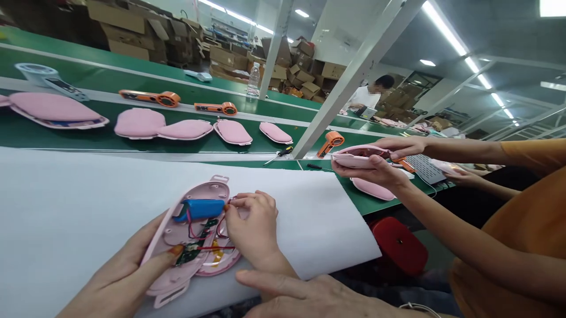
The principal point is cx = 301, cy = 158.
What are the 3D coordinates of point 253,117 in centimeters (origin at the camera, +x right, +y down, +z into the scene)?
(-24.2, -27.5, 70.0)

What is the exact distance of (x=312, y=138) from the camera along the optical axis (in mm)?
454

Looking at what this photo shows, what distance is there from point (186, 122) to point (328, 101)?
456 mm

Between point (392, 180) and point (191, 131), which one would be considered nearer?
point (392, 180)

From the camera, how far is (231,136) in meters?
0.48

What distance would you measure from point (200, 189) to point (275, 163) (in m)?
0.28

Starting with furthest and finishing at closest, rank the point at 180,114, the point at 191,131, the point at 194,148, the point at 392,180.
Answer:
1. the point at 180,114
2. the point at 194,148
3. the point at 191,131
4. the point at 392,180

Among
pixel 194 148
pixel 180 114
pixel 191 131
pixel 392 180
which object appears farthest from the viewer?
pixel 180 114

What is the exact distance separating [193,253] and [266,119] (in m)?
0.69

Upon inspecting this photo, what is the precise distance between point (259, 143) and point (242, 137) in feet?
0.30

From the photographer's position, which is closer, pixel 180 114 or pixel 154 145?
pixel 154 145

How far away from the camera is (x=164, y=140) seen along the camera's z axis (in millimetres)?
462

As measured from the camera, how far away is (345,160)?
277 mm

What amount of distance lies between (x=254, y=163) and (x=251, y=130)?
25.8 cm

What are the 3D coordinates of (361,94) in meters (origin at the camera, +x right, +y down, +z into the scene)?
(0.734, -1.054, 1.738)

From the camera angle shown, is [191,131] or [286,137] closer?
[191,131]

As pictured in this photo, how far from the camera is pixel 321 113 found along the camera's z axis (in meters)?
0.39

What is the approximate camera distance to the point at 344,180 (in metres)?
0.52

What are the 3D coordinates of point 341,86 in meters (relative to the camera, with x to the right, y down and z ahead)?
(0.093, -0.224, 0.327)

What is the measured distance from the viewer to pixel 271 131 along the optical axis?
1.953 ft

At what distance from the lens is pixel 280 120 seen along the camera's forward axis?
74.4 cm

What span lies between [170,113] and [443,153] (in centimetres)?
94.5

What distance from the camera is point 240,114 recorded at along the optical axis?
27.59 inches
